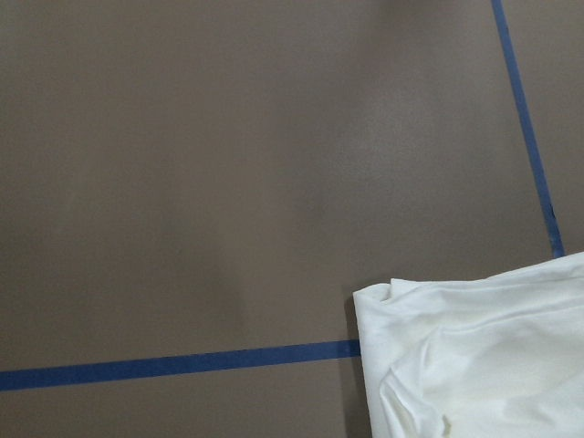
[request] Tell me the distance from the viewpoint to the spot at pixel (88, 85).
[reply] 278 mm
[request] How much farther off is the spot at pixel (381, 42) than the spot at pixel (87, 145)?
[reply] 60 mm
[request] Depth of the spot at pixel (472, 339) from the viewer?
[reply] 266 mm
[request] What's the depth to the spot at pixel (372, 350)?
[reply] 253 mm
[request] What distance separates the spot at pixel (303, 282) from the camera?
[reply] 265 mm
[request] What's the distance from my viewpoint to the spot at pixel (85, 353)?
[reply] 235 mm
